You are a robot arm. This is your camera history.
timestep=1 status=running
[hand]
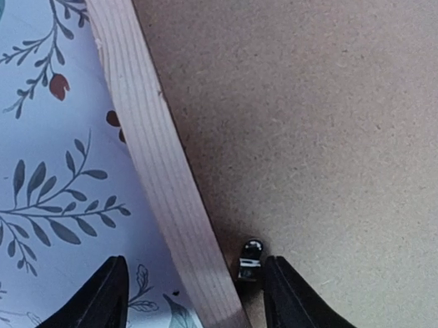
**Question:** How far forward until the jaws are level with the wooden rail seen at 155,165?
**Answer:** Roughly 1.1cm

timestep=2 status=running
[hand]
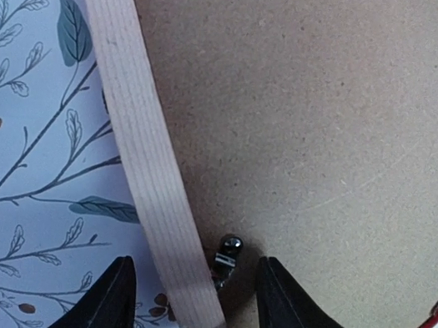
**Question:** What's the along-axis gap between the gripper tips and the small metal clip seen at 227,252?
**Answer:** Roughly 0.7cm

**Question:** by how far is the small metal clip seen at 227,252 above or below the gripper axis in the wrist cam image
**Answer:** Up: 0.2cm

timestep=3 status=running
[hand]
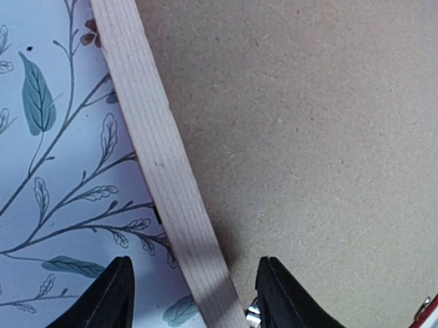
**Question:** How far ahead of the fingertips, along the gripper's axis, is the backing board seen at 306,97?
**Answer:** Roughly 5.6cm

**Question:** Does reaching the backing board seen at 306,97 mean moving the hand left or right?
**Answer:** Right

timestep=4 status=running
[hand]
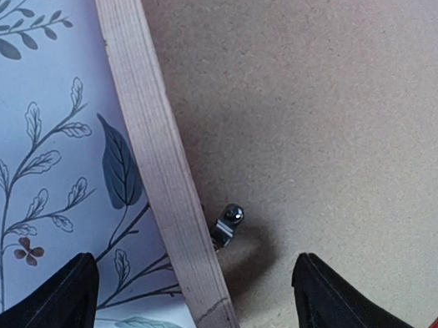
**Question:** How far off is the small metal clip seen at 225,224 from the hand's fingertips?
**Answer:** Roughly 2.0cm

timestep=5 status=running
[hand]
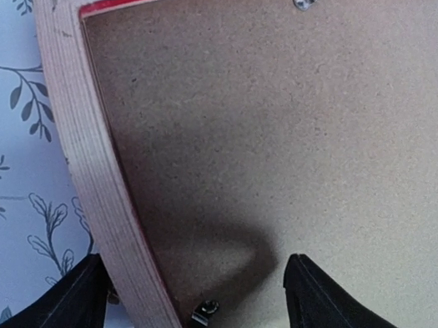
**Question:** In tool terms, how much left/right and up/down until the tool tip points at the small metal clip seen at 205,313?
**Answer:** Right: 0.3cm, then down: 1.6cm

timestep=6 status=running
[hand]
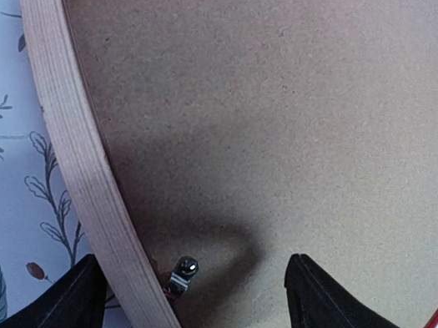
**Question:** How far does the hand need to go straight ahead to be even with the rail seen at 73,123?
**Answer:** Roughly 1.2cm

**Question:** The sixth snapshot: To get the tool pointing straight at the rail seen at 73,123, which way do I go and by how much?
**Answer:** Left: 3.8cm, then up: 5.3cm

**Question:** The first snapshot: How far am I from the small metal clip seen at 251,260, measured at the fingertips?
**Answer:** Roughly 2.0cm

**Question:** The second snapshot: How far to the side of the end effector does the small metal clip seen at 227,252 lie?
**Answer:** Right: 1.2cm

